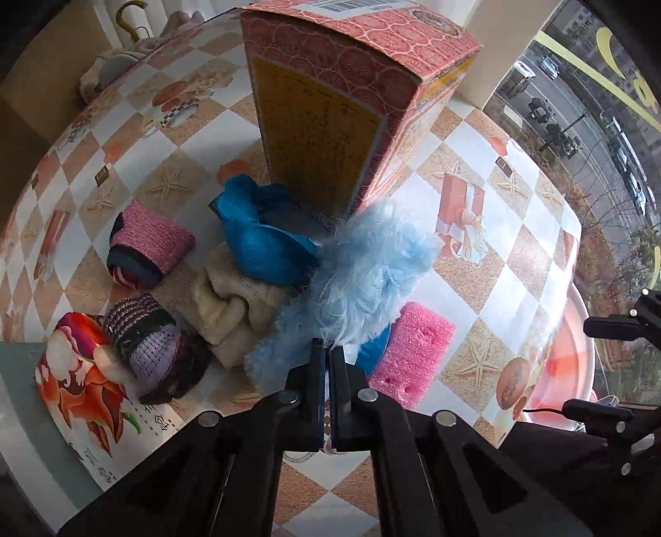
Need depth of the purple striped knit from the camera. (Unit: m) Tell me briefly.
The purple striped knit sits about 0.128 m away.
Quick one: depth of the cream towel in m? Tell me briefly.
Close to 0.146 m.
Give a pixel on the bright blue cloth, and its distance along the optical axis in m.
column 265, row 244, 0.122 m
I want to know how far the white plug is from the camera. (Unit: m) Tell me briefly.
I can't spot any white plug.
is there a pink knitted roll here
Yes.
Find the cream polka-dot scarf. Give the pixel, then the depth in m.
I'd need a view that shows the cream polka-dot scarf, and this one doesn't.
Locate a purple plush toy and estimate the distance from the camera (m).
I can't answer that: there isn't a purple plush toy in the photo.
